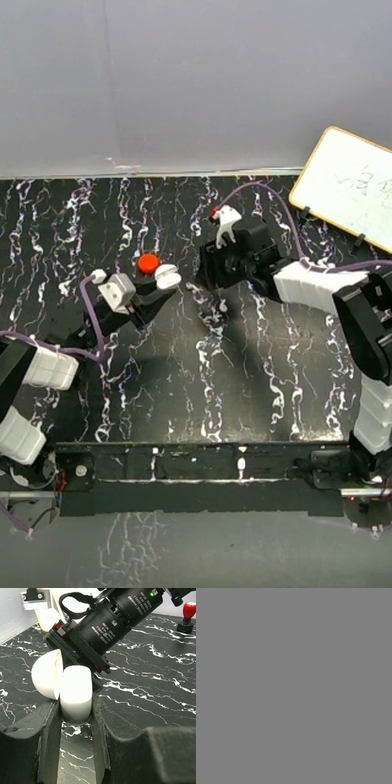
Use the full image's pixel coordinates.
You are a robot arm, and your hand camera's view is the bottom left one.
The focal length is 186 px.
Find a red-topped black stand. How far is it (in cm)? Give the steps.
Position in the image: (187, 613)
Endpoints: (183, 633), (191, 602)
Apparent size = sqrt((191 - 183)^2 + (633 - 602)^2) = 32 px
Actual size ≈ 8.3 cm
Depth = focal length * actual size / apparent size = 186 * 8.3 / 32 = 48.2 cm
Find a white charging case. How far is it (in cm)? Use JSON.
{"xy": [76, 692], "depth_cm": 11.7}
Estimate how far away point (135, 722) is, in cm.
31.6
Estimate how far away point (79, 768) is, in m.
0.27
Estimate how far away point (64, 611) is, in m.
0.24
